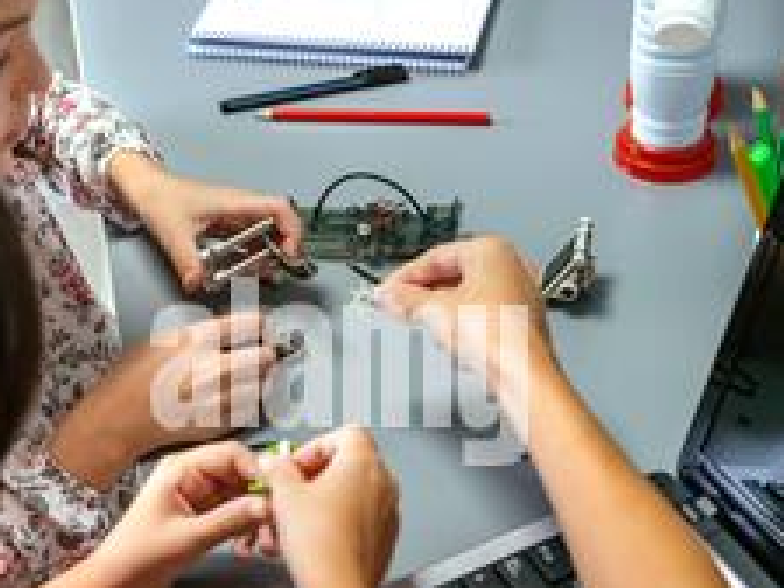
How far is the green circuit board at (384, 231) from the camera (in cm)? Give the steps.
Opposite edges: (305, 225), (458, 233)
True size parallel to the image plane ≈ 10.7 cm
Size in pixels = √((458 − 305)² + (233 − 225)²) = 153 px
Focal length ≈ 1460 px
Distance = focal length × true size / size in pixels = 1460 × 10.7 / 153 = 102.1 cm
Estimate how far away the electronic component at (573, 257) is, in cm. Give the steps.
Opposite edges: (581, 219), (580, 303)
True size parallel to the image plane ≈ 5.5 cm
Size in pixels = √((581 − 580)² + (303 − 219)²) = 84 px
Distance = focal length × true size / size in pixels = 1460 × 5.5 / 84 = 95.6 cm
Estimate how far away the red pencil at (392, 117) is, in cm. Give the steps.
Opposite edges: (264, 114), (493, 120)
True size parallel to the image plane ≈ 17.5 cm
Size in pixels = √((493 − 264)² + (120 − 114)²) = 229 px
Distance = focal length × true size / size in pixels = 1460 × 17.5 / 229 = 111.6 cm
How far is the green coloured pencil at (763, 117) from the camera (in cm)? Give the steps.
Opposite edges: (758, 86), (765, 142)
True size parallel to the image plane ≈ 4.1 cm
Size in pixels = √((765 − 758)² + (142 − 86)²) = 56 px
Distance = focal length × true size / size in pixels = 1460 × 4.1 / 56 = 106.9 cm
